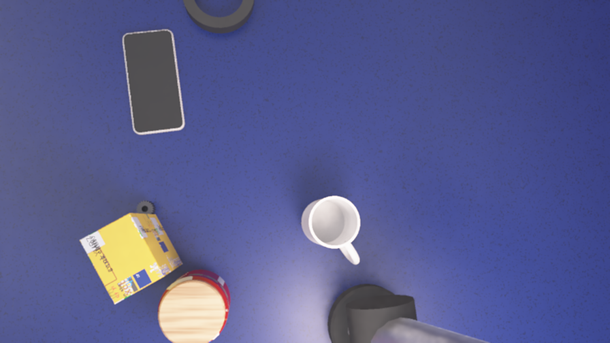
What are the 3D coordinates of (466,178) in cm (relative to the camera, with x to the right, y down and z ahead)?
(25.8, 1.1, 81.6)

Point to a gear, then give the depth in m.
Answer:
(143, 205), 0.735 m

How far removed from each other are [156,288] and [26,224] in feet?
0.683

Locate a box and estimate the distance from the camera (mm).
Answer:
[131, 254], 583 mm

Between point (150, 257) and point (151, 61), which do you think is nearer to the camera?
point (150, 257)

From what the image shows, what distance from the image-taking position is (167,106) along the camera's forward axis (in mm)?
765

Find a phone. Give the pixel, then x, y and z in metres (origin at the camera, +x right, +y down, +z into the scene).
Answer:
(153, 82), at (-0.228, -0.135, 0.766)

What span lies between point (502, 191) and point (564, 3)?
34.3 cm

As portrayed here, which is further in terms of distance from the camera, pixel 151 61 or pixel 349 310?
pixel 151 61

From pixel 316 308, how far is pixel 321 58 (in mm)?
389

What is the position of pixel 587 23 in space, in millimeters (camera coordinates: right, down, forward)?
(480, -252, 866)

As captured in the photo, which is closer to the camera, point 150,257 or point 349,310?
point 150,257

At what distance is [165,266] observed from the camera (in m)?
0.619

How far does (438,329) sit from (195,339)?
0.973 ft

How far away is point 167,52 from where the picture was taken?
773mm

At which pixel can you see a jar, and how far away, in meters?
(195, 307), 0.639 meters

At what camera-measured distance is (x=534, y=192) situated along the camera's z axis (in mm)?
827

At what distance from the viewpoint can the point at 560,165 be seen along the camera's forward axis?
83.7 centimetres

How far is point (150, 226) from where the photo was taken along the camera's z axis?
0.666 meters

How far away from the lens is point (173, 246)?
75.3 cm

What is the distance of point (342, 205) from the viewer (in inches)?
29.28
